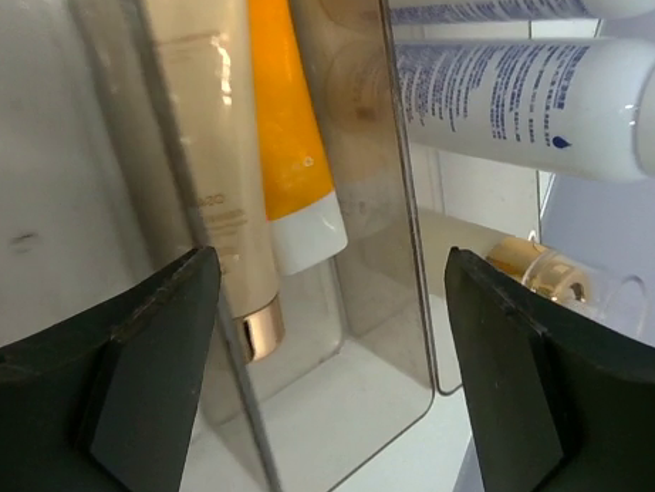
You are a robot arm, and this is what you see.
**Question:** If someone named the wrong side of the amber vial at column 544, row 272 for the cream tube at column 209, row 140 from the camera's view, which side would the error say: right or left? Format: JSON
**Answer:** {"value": "right"}

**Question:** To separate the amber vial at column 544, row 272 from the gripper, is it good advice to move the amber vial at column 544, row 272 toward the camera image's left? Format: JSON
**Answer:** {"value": "no"}

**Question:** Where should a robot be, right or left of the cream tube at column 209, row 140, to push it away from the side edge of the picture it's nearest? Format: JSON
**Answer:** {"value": "left"}

